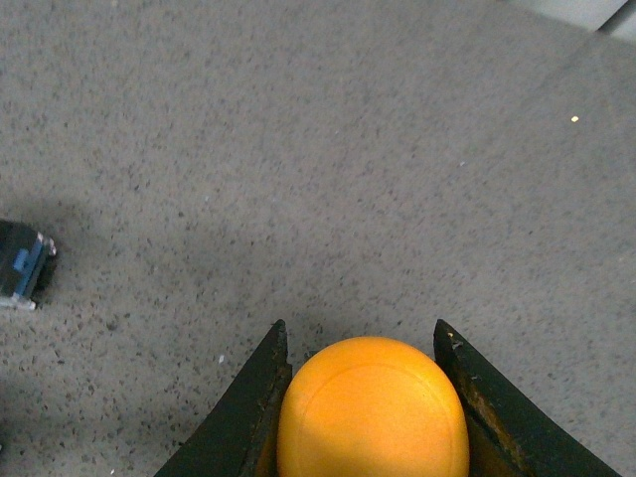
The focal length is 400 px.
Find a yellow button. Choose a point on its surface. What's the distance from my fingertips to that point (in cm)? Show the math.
Where the fingertips would meet: pixel (352, 327), depth: about 10.2 cm
Yellow button: pixel (372, 409), depth: about 7.4 cm
Forward = object depth - fingertip depth = 7.4 - 10.2 = -2.8 cm
Right of the fingertips: about 0.1 cm
Down from the fingertips: about 1.0 cm
Straight-line distance = sqrt(forward^2 + right^2 + down^2) = sqrt((-2.8)^2 + 0.1^2 + 1.0^2) = 3.0 cm
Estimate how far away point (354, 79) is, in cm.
29.1
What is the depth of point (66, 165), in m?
0.208
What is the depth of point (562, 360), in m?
0.236
